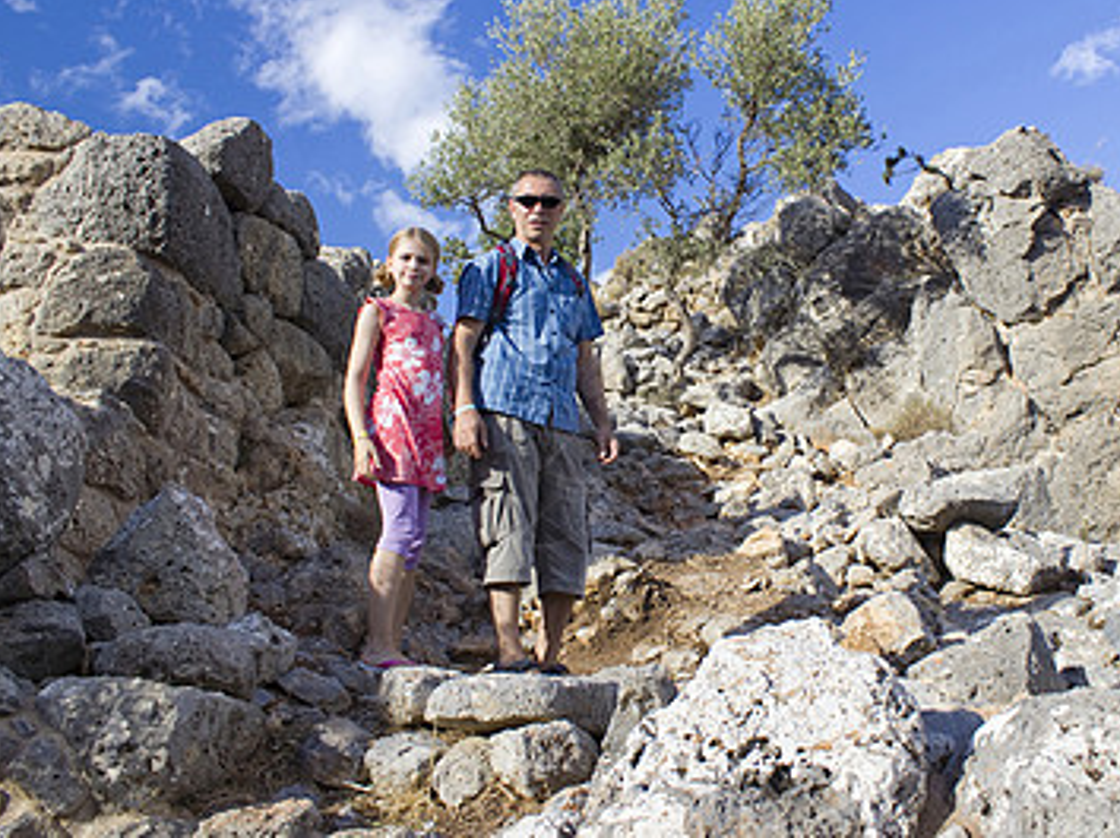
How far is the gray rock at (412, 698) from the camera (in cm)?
360.7
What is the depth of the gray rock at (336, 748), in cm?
325.0
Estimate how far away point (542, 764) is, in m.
3.09
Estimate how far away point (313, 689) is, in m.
3.71
